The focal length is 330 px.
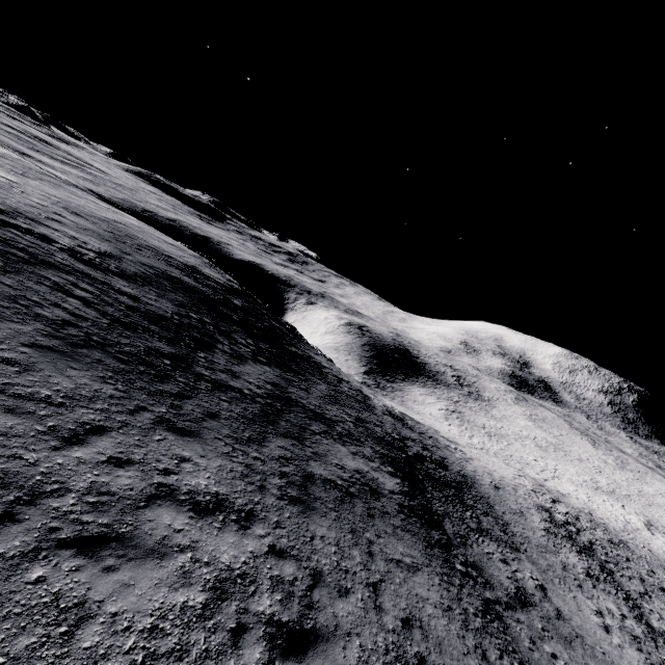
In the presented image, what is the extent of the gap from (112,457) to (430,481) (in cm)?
1964

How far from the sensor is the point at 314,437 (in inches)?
615

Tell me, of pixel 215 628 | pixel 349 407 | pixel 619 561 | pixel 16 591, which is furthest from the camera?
pixel 619 561

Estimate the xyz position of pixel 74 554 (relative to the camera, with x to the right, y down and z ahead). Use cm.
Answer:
(-403, 346, 519)

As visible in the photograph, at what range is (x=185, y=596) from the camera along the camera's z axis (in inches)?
223

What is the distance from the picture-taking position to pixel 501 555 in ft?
60.1

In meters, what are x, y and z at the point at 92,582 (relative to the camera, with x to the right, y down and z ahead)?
(-3.62, 3.78, 5.02)

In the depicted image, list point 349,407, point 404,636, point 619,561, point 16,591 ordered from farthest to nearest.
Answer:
point 619,561
point 349,407
point 404,636
point 16,591

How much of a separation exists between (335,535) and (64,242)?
17.7m

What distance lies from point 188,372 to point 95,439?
5.60 m

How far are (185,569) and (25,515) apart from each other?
2732mm

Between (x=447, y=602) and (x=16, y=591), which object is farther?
(x=447, y=602)

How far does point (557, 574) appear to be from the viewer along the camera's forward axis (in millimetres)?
20812

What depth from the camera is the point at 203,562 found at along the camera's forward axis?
645 centimetres

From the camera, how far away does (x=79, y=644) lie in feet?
14.1

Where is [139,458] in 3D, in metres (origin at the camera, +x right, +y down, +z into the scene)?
(-4.48, 2.93, 7.72)

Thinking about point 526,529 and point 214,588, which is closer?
point 214,588

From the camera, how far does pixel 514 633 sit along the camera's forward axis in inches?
476

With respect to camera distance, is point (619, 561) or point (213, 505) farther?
point (619, 561)

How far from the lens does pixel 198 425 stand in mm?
10422

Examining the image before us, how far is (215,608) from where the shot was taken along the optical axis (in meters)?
5.83

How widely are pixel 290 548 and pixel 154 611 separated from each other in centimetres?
380

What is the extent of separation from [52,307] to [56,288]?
63.4 inches
